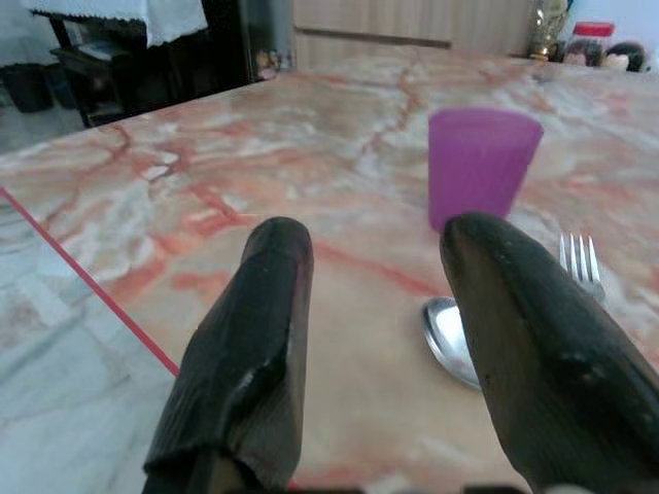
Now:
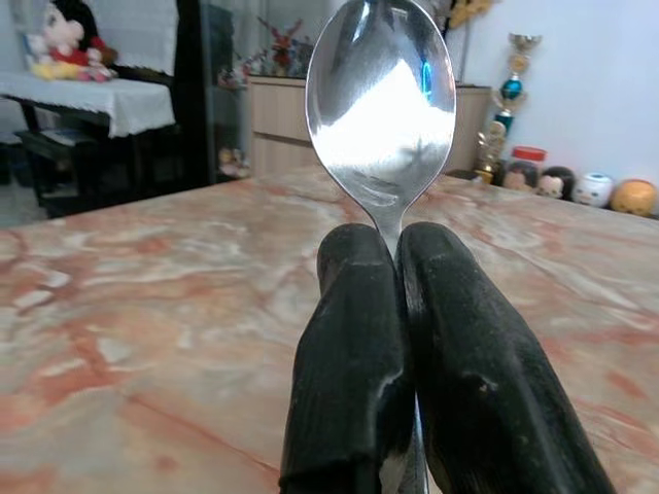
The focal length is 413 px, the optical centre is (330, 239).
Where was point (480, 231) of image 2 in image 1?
[544, 104]
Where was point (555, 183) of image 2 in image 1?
[621, 61]
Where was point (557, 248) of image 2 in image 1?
[625, 114]
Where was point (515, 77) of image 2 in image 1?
out of view
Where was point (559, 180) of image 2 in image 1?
[625, 58]
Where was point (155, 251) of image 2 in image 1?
[241, 133]
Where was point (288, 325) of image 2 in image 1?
[378, 181]
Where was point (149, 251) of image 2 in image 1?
[236, 133]
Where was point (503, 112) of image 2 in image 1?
out of view
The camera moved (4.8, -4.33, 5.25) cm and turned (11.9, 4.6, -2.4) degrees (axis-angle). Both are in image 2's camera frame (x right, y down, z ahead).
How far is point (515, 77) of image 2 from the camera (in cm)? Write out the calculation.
In image 1: out of view, so can't triangulate
Estimated depth: about 133.1 cm
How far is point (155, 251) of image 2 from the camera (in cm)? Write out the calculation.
In image 1: (241, 133)
Lens distortion: small
Without the rotation = (241, 133) rotated by (-11.9, -4.6, 2.4) degrees = (212, 216)
Shift in x = 212 - 155 = 57 px
Pixels from centre = 212 - 330 = -118 px
Depth = (focal length * move right - pixels from centre * move ahead) / shift = (413 * 4.8 - (-118) * 5.25) / 57 = (1982.4 - (-619.5)) / 57 = 2601.9 / 57 = 45.6 cm
